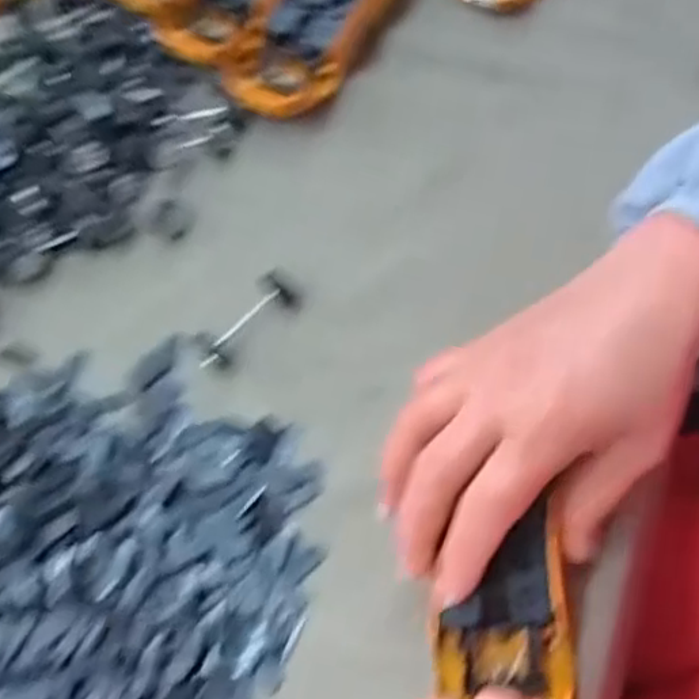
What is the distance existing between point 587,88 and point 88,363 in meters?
0.304

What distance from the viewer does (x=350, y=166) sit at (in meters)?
0.452

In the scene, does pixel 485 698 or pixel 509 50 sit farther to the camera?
pixel 509 50

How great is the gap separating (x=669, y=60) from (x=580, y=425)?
0.271 meters

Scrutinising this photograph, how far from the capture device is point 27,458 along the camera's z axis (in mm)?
414

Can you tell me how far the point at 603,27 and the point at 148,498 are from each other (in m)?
0.352

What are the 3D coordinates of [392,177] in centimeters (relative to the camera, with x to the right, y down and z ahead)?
(2.6, -9.2, 44.7)

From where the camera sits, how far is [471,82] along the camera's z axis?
1.517 feet

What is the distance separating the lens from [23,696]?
1.177 feet

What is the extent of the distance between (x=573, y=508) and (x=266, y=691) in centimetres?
14.5

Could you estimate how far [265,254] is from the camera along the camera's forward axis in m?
0.441

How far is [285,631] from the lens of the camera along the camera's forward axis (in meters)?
0.362

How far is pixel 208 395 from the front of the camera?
1.368ft

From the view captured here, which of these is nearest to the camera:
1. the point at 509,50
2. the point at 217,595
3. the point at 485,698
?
the point at 485,698

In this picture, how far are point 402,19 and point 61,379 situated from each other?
275 millimetres

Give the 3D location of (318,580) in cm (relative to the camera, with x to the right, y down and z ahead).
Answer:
(-1.0, 9.8, 36.9)

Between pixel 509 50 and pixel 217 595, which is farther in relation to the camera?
pixel 509 50

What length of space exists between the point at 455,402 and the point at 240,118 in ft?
0.768

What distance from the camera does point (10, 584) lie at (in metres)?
0.388

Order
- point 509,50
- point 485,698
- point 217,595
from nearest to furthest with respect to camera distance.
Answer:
point 485,698 < point 217,595 < point 509,50

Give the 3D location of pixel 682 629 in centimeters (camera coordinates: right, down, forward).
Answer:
(18.2, 15.1, 43.8)

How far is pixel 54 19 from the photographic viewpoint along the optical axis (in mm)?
531

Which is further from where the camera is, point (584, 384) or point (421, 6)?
point (421, 6)
